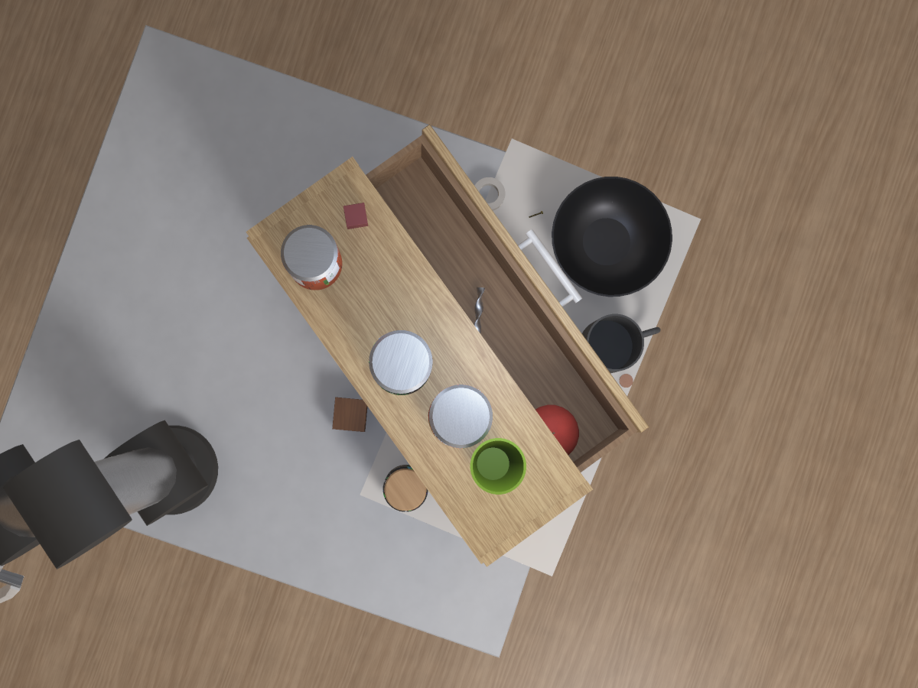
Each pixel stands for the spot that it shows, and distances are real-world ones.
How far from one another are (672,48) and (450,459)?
181.8cm

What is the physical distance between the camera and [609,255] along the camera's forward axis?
2.455 metres

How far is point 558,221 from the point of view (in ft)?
7.907

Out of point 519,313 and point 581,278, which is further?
point 581,278

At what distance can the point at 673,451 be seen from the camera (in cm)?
335.8

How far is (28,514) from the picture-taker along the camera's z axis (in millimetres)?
1796

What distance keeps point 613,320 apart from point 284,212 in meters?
0.750

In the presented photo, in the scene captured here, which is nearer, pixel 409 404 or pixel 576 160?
pixel 409 404

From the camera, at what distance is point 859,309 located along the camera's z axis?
338.8cm

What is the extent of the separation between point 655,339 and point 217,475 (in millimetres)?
1281

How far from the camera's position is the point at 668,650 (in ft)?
10.939

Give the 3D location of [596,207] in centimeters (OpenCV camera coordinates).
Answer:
(22.3, -22.2, 245.2)

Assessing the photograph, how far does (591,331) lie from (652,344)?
37.29 inches

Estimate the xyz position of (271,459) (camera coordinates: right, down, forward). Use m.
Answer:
(-0.302, 0.185, 2.425)

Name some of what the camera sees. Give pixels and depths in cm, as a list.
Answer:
- mug (617, 341): 244.8 cm
- cup (498, 465): 185.3 cm

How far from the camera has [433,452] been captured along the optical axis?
1855mm

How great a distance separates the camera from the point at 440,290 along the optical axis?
186.6 cm

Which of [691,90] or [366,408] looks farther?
[691,90]
